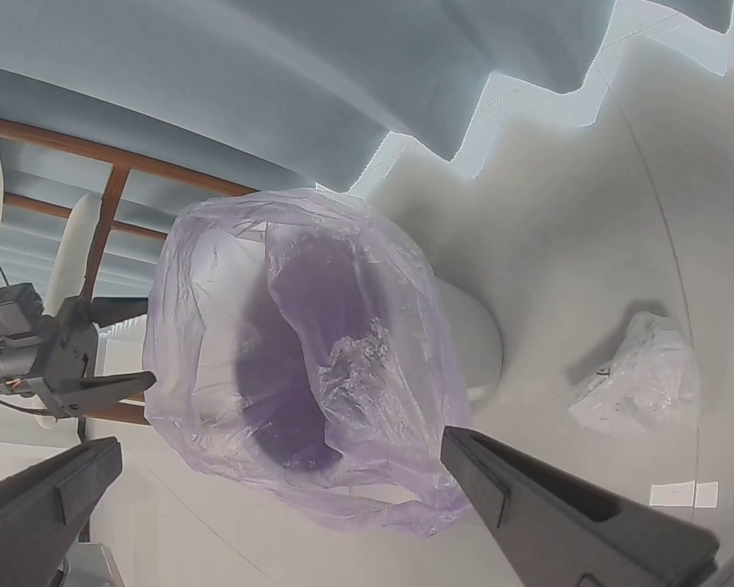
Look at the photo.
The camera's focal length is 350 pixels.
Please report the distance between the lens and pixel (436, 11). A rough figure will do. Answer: I'd say 34 centimetres.
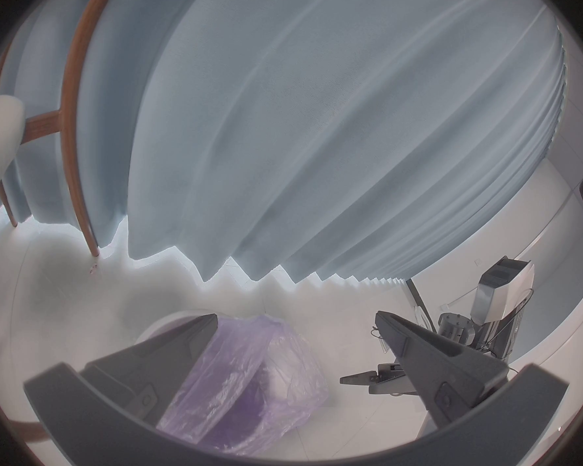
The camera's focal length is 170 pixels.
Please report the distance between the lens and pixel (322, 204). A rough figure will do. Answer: I'd say 37 centimetres.
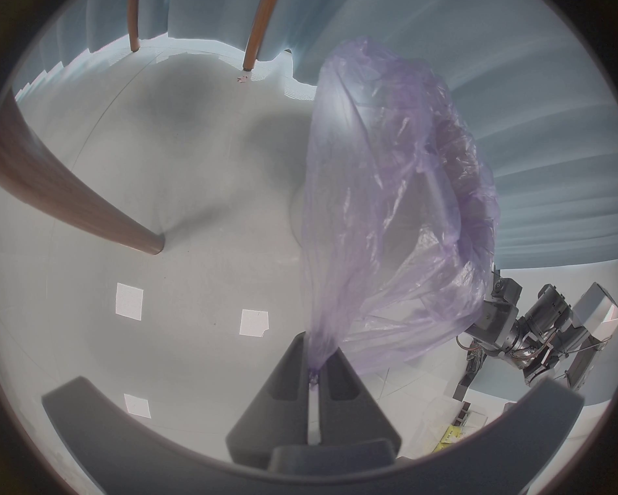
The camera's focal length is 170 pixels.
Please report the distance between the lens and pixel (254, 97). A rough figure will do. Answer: I'd say 27 centimetres.
